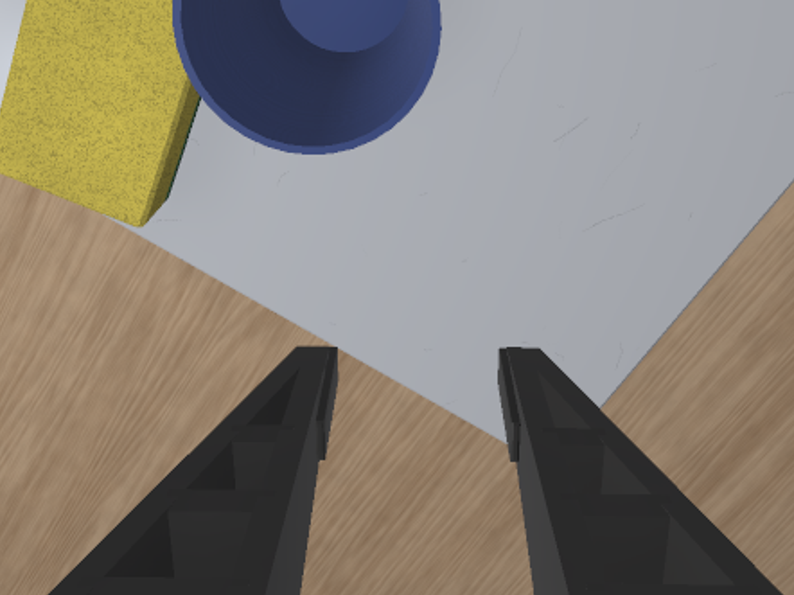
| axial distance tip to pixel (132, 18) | 0.270 meters |
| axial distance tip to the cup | 0.299 meters |
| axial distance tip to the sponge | 0.272 meters |
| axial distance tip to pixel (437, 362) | 0.305 meters |
